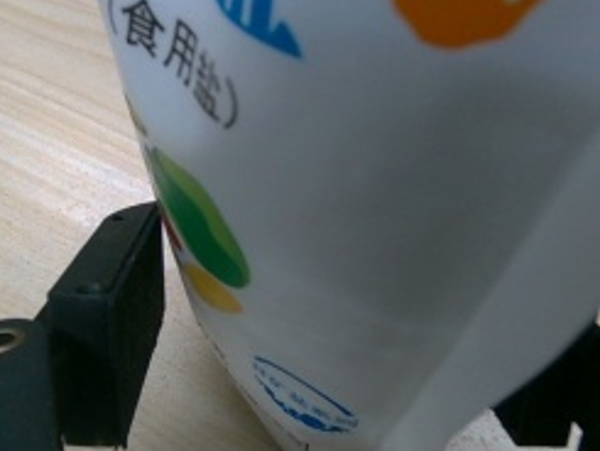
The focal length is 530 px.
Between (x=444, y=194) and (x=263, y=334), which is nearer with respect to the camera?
(x=444, y=194)

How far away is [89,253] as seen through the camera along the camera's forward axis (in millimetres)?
78

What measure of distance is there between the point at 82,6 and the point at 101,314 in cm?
17.8

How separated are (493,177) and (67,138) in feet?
0.49

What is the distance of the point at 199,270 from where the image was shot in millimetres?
69

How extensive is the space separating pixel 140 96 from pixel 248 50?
0.75 inches

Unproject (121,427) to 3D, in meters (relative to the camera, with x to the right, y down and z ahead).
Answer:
(-0.025, 0.028, 0.072)

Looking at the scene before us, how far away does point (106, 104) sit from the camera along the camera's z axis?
0.17 meters

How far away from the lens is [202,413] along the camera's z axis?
119mm

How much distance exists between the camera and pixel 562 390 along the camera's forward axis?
0.251 feet

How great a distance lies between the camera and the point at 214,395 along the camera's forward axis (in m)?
0.12

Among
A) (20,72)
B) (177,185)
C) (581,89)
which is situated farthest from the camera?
(20,72)

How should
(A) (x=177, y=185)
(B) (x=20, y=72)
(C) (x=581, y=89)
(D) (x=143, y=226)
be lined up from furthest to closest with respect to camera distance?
(B) (x=20, y=72), (D) (x=143, y=226), (A) (x=177, y=185), (C) (x=581, y=89)

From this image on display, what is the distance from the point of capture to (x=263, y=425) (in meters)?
0.12

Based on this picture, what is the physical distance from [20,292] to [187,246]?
0.09 m

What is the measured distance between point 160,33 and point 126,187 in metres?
0.11

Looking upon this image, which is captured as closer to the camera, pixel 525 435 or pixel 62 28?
pixel 525 435

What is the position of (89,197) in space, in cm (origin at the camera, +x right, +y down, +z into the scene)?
(-6.1, -0.8, 14.9)

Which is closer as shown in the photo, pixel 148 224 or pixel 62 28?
pixel 148 224

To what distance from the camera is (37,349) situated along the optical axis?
6.2cm

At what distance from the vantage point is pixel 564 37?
0.122ft

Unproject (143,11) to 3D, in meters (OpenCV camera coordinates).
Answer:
(-0.016, -0.022, 0.052)
